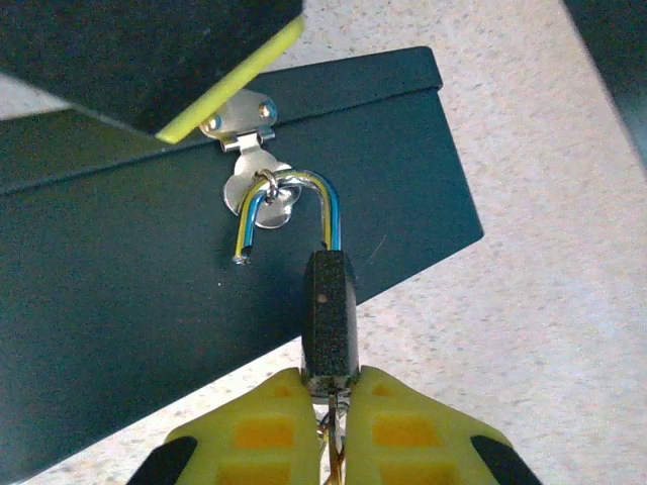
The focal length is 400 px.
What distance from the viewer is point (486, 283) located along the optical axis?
12.57 inches

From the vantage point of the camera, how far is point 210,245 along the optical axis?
105 millimetres

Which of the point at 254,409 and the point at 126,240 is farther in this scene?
the point at 126,240

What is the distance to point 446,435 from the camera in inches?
2.49

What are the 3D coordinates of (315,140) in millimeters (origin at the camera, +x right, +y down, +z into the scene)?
(-3, -32, 121)

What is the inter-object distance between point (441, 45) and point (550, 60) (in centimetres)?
14.9

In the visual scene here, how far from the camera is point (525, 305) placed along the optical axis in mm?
337

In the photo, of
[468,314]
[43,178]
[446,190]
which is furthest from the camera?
[468,314]

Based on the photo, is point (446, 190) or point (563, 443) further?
point (563, 443)

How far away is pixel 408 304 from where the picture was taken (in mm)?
283

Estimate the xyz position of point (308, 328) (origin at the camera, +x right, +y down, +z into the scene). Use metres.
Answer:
(-0.003, 0.018, 0.084)

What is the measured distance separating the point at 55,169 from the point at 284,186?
0.182ft

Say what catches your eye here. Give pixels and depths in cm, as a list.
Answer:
- key (332,440): 8.3 cm
- swirl-painted box (152,293): 9.8 cm
- padlock (331,308): 8.6 cm

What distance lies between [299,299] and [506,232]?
0.277m

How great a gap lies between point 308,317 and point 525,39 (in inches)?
16.32

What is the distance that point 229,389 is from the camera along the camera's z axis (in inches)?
8.74

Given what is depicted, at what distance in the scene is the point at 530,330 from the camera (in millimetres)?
336

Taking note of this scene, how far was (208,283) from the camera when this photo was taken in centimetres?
10.4
